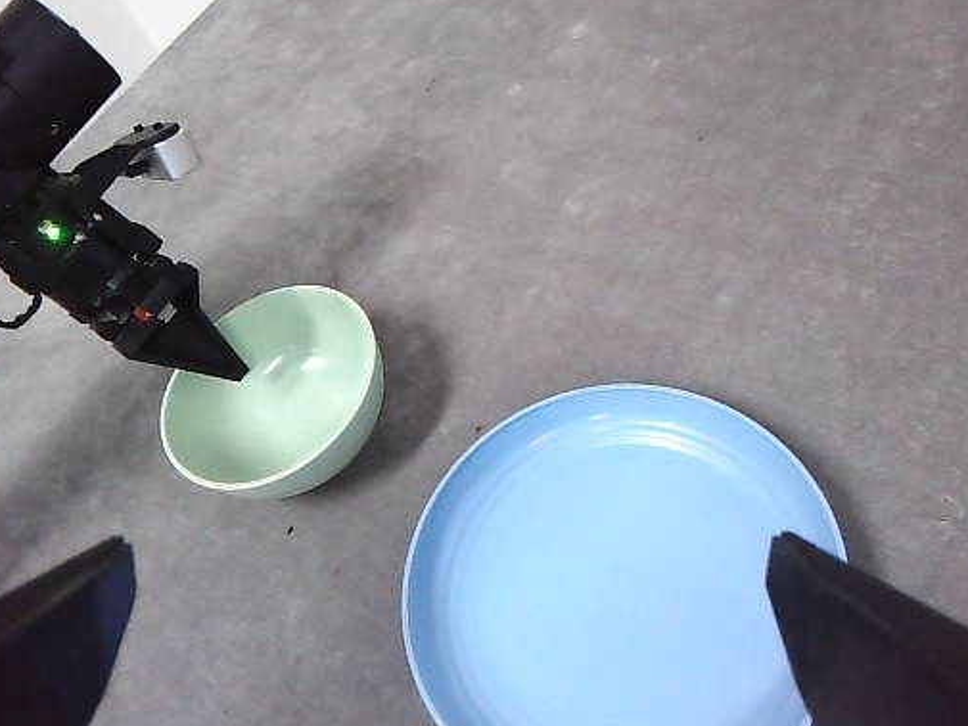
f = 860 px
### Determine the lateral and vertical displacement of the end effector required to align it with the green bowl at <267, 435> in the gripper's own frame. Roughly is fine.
11 centimetres to the left, then 16 centimetres down.

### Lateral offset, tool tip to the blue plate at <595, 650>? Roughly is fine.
6 centimetres to the right.

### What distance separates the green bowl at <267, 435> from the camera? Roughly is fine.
Roughly 52 centimetres.

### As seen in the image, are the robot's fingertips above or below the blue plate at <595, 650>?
Above.

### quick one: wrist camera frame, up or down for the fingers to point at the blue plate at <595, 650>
Down.

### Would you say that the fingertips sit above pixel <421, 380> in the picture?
No.

